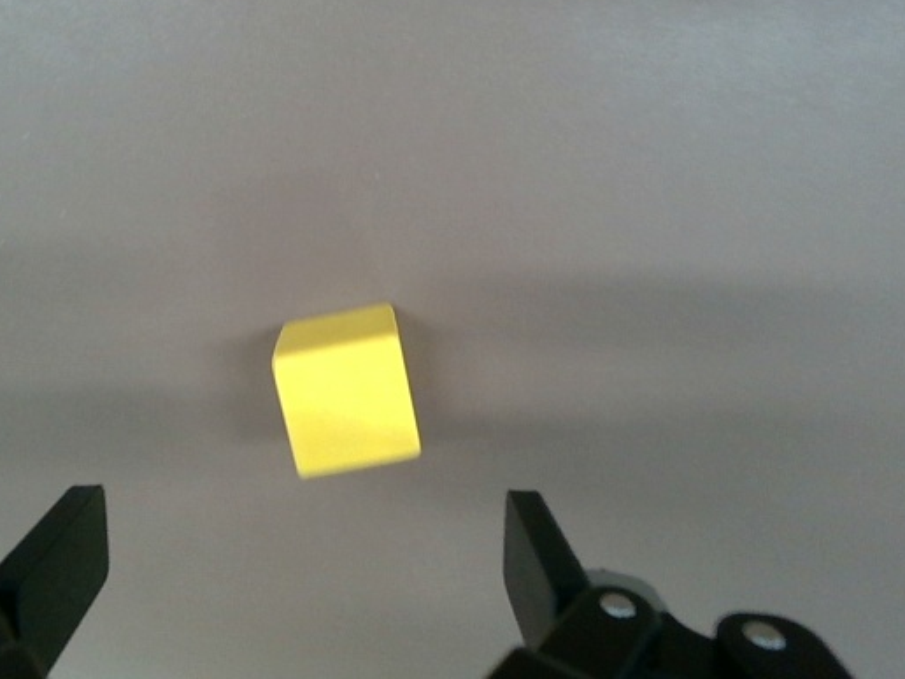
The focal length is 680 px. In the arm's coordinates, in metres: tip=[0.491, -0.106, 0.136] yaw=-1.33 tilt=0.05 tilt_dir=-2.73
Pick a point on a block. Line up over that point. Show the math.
Block: pixel (348, 390)
Spot straight below the gripper: (323, 376)
Error right in the image ≈ 0.009 m
Error up in the image ≈ -0.005 m
Image right, in the arm's axes = (cos(yaw), sin(yaw)) = (cos(-1.33), sin(-1.33)) = (0.238, -0.971)
Image up, in the arm's axes = (-sin(yaw), cos(yaw)) = (0.971, 0.238)
Move = error right × image right + error up × image up = 0.009 × (0.238, -0.971) + (-0.005) × (0.971, 0.238) = (-0.003, -0.010) m
New position = tip + move = (0.491, -0.106) + (-0.003, -0.010) = (0.488, -0.116) m
Length of the move = √((-0.003)² + (-0.010)²) = 0.010 m
Lined up before moving (within 0.02 m)? 0.010 < 0.02, so yes
